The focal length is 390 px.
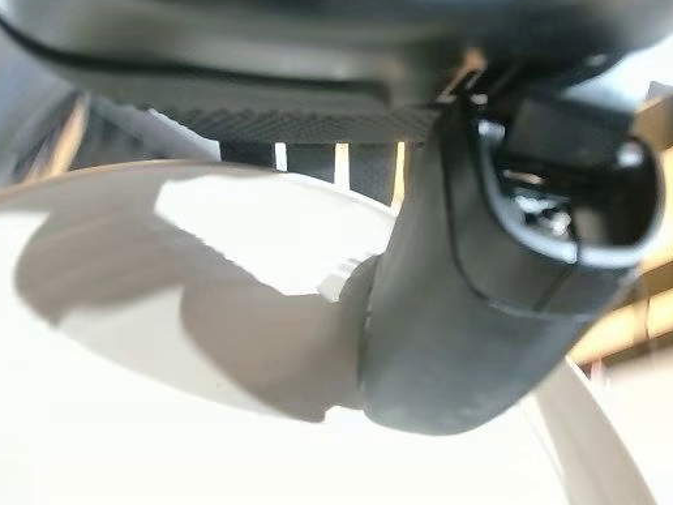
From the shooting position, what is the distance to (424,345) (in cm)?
6.8

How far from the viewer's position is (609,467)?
0.337 ft

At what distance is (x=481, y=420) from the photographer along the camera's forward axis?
3.10 inches

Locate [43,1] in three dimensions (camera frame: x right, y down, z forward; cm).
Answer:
(-3.6, -3.1, 5.1)

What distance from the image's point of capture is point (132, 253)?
11.1 centimetres

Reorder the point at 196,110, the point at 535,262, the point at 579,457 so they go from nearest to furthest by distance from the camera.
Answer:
the point at 535,262
the point at 196,110
the point at 579,457

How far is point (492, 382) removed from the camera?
0.067m

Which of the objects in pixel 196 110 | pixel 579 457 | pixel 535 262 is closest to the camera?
pixel 535 262

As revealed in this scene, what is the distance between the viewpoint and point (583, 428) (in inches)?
4.19

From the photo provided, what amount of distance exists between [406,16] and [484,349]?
4.8 cm

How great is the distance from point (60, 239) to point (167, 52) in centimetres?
7.7

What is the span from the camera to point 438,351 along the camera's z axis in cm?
6.6

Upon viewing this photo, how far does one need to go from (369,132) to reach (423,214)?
2.5cm

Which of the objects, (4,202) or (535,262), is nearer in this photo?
(535,262)

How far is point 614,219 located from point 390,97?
3.6 centimetres

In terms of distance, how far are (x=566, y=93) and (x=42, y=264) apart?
122 millimetres

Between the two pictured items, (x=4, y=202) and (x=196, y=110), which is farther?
(x=4, y=202)

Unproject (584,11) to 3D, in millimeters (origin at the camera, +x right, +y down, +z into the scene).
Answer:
(29, -28, 44)

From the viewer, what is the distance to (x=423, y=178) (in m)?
0.061

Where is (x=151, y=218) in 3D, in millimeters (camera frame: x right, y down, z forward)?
(-50, -9, 112)

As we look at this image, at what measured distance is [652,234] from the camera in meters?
0.049

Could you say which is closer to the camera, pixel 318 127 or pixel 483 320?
pixel 483 320
